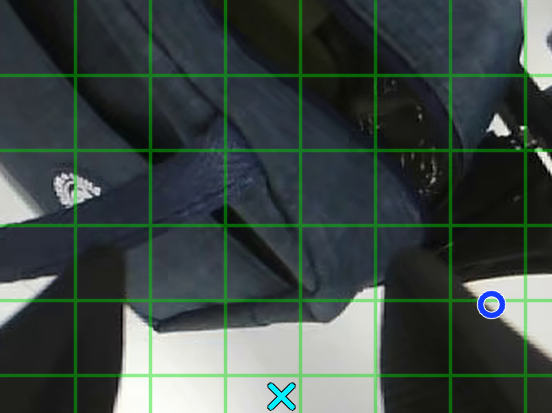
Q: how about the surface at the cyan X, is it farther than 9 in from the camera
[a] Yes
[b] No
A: [a]
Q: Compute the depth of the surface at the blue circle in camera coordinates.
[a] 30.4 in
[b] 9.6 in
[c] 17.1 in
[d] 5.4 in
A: [c]
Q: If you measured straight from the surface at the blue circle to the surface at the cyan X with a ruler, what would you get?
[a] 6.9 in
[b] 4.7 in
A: [b]
